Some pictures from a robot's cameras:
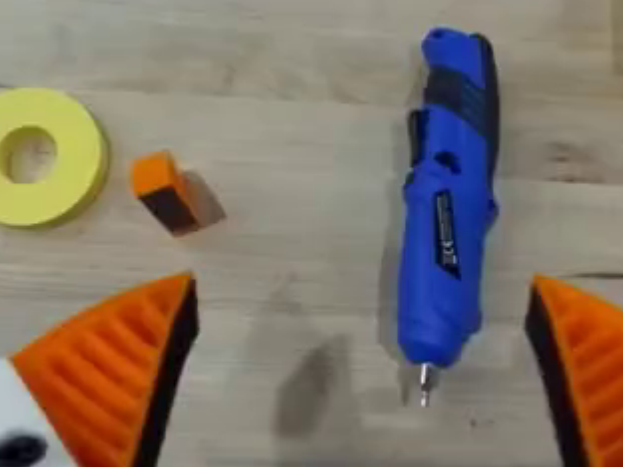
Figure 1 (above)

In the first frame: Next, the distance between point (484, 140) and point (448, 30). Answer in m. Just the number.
0.07
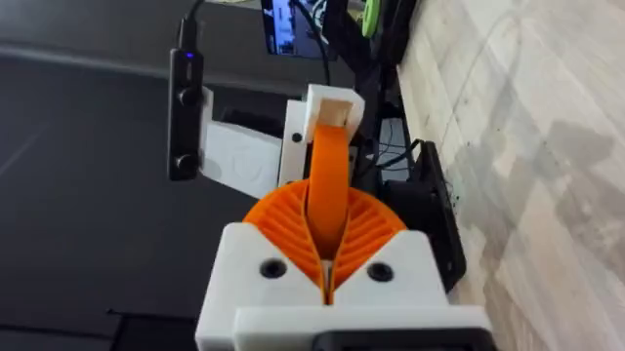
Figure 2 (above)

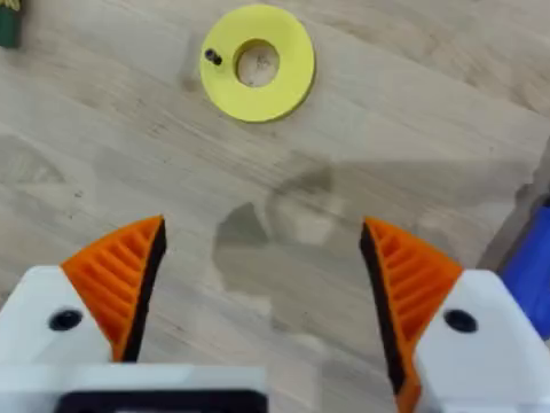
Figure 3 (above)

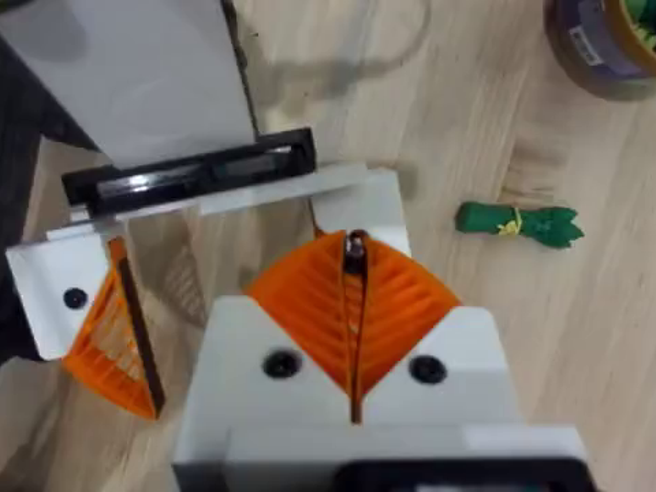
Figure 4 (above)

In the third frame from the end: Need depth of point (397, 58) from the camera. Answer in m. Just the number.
0.73
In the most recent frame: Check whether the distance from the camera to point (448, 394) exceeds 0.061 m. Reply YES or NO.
YES
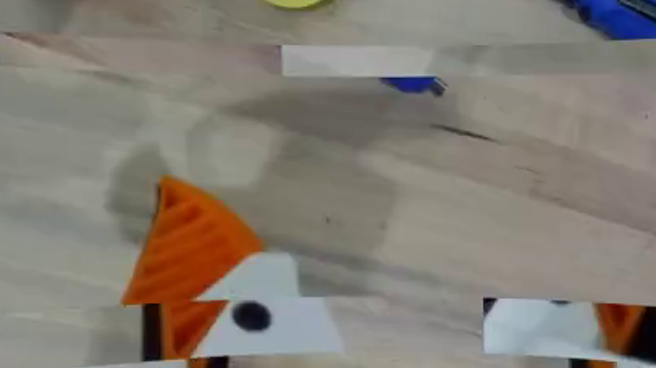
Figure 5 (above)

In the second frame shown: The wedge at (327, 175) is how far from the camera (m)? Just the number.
0.18
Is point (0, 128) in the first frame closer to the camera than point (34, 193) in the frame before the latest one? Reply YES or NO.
NO
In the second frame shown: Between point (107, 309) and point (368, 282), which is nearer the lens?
point (368, 282)
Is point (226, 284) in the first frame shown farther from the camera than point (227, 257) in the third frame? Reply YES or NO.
YES
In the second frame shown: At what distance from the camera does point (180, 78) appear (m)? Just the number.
0.33
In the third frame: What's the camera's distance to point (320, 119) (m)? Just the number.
0.33
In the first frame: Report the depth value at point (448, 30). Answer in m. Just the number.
0.44
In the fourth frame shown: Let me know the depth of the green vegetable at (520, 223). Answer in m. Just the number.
0.40
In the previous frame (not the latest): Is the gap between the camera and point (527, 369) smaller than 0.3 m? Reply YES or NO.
NO
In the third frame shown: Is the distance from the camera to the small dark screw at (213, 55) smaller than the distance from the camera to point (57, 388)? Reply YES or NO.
NO
